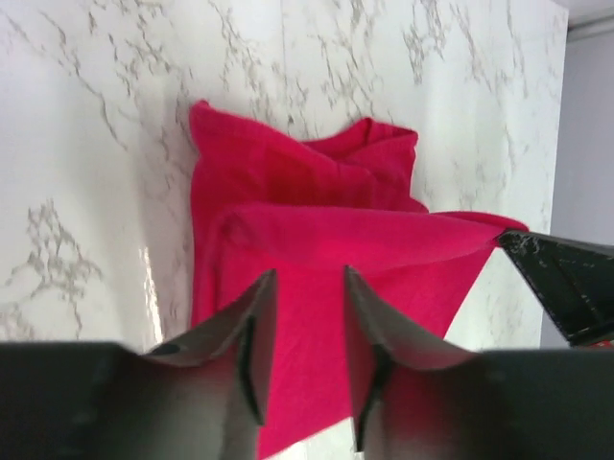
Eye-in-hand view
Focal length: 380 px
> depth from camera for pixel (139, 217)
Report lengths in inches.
8.4 in
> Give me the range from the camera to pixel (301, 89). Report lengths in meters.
0.271 m
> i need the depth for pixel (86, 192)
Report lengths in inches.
7.7 in
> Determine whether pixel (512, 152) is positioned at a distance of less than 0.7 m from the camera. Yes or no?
Yes
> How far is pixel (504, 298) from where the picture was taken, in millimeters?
534 mm
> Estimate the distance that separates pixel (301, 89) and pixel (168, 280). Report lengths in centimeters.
16.0 cm
